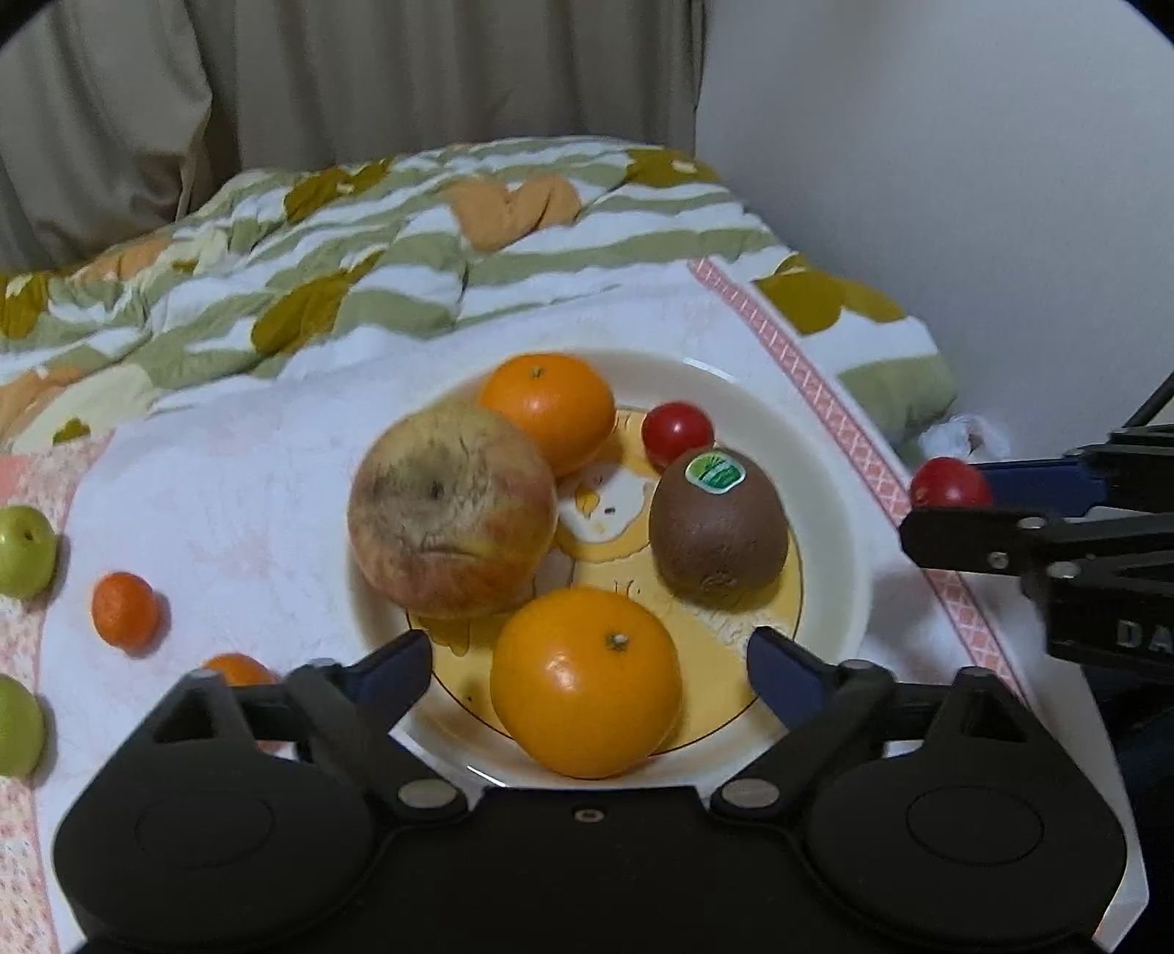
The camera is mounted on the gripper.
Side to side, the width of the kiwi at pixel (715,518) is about 51 mm.
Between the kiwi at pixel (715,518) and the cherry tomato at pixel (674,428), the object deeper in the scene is the cherry tomato.
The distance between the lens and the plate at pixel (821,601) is 199 mm.
